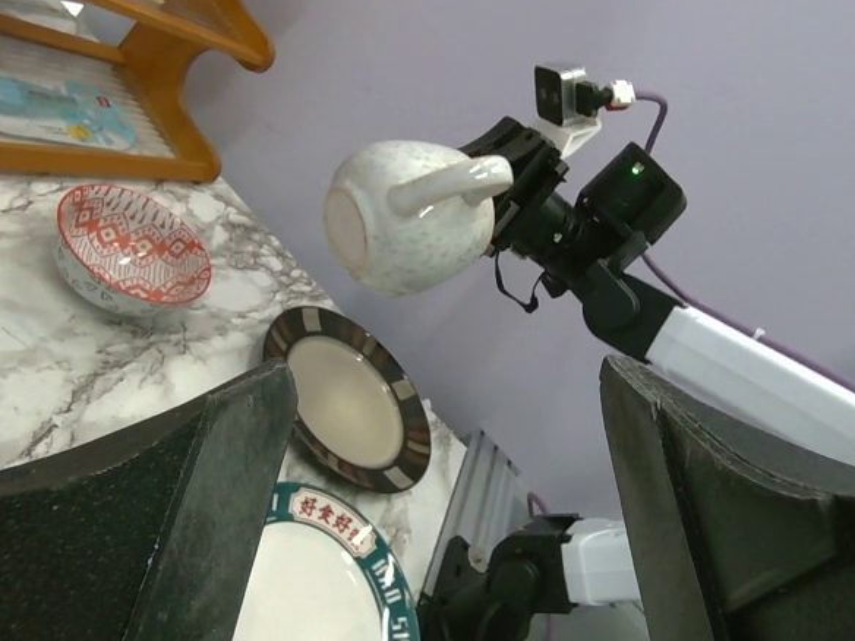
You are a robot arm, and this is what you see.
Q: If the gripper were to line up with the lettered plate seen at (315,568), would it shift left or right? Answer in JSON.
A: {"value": "left"}
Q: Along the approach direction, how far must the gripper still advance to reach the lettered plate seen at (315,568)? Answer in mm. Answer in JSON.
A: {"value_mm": 41}
